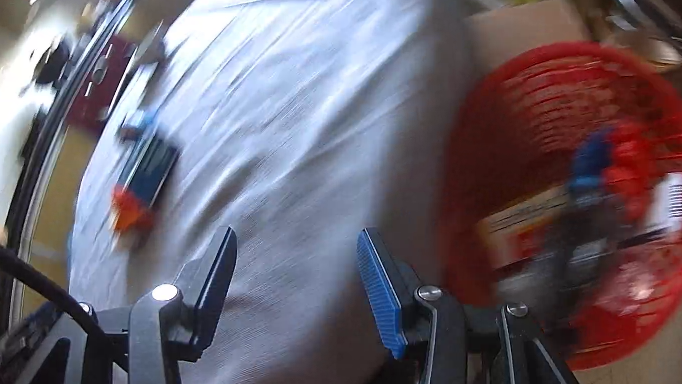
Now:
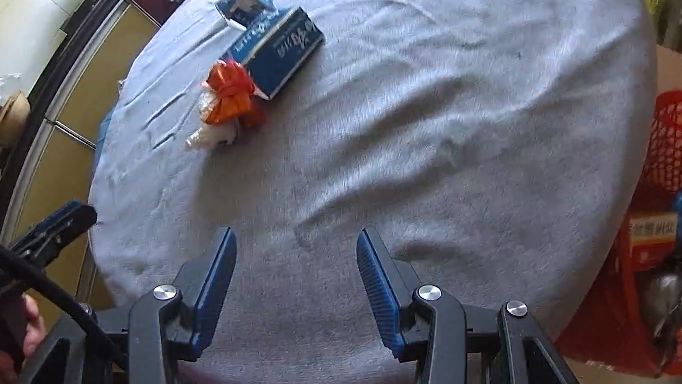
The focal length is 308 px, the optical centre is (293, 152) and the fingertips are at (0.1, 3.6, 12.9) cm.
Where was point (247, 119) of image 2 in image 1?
[141, 225]
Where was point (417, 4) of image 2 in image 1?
[234, 98]
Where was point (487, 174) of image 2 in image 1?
[266, 236]
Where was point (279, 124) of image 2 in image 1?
[160, 224]
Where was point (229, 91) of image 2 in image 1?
[123, 208]
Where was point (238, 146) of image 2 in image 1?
[141, 246]
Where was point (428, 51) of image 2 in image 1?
[236, 142]
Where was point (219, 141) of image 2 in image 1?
[132, 245]
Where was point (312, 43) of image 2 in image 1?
[172, 155]
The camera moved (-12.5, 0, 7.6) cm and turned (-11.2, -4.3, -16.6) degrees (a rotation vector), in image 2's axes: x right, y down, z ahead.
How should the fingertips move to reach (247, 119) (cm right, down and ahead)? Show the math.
In image 1: (141, 225)
Lens distortion: too large to triangulate
Estimated depth ≈ 27.2 cm
Right of the camera = (x - centre x) * depth / focal length = (247 - 293) * 27.2 / 308 = -4.1 cm
Down from the camera = (y - centre y) * depth / focal length = (119 - 152) * 27.2 / 308 = -2.9 cm
From the fingertips = (right, down, depth) - fingertips = (-4.1, -2.9, 27.2) - (0.1, 3.6, 12.9) = (-4.2, -6.5, 14.3) cm
Between the fingers? no
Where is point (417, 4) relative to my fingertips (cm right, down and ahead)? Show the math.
In image 1: (234, 98)
Lens distortion: too large to triangulate
Estimated depth ≈ 24.1 cm
Right of the camera ≈ 11.3 cm
Down from the camera ≈ -13.5 cm
From the fingertips = (right, down, depth) - fingertips = (11.3, -13.5, 24.1) - (0.1, 3.6, 12.9) = (11.2, -17.1, 11.2) cm
Between the fingers? no
